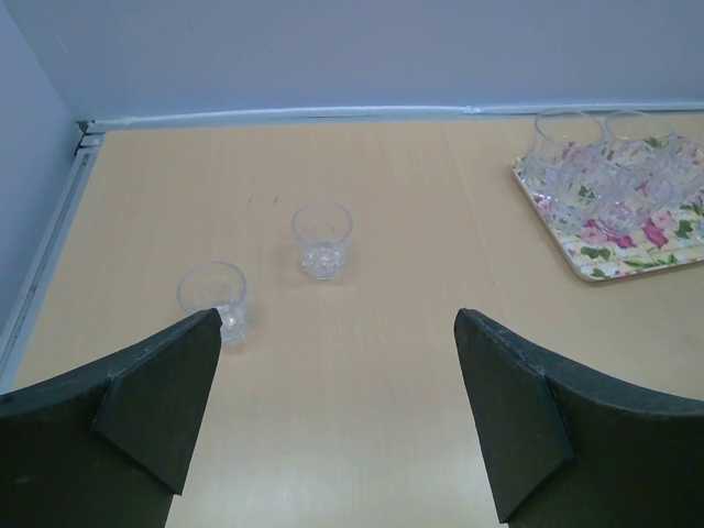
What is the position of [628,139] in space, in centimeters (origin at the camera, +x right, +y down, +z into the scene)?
(41.5, -19.9, 64.6)

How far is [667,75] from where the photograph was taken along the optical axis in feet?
2.25

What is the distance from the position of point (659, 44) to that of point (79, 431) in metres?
0.84

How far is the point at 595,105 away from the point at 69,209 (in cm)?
81.7

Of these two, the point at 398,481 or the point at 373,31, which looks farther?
the point at 373,31

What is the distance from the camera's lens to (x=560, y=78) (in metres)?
0.67

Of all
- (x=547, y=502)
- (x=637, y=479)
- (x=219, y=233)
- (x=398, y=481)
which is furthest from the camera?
(x=219, y=233)

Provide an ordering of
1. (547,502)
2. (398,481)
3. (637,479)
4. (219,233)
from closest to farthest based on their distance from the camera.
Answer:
(637,479), (547,502), (398,481), (219,233)

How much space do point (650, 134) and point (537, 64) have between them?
0.21 metres

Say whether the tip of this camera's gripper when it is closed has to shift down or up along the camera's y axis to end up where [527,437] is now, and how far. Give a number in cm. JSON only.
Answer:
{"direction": "down", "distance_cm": 1.9}

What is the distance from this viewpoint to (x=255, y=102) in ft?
2.18

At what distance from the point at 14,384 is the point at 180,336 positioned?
419 millimetres

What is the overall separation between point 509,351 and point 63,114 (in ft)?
2.43

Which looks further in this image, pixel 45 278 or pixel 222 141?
pixel 222 141

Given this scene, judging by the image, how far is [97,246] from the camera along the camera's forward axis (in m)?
0.51

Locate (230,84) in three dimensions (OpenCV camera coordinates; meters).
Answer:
(-0.185, -0.276, 0.635)

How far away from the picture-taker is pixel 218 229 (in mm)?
530

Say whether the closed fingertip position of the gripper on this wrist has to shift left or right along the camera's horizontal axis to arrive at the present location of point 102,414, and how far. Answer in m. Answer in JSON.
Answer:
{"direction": "left", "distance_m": 0.042}

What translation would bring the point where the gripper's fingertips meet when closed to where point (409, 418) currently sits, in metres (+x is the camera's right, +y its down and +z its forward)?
(0.057, 0.124, 0.257)

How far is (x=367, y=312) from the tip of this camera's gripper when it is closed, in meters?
0.32

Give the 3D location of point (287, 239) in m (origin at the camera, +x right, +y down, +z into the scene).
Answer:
(-0.082, -0.038, 0.525)

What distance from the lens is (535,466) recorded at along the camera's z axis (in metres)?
0.09

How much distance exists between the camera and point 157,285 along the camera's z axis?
18.95 inches

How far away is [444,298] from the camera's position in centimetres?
48.3

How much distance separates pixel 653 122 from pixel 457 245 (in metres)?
0.44

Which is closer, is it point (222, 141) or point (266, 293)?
point (266, 293)

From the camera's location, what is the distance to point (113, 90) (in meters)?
0.63
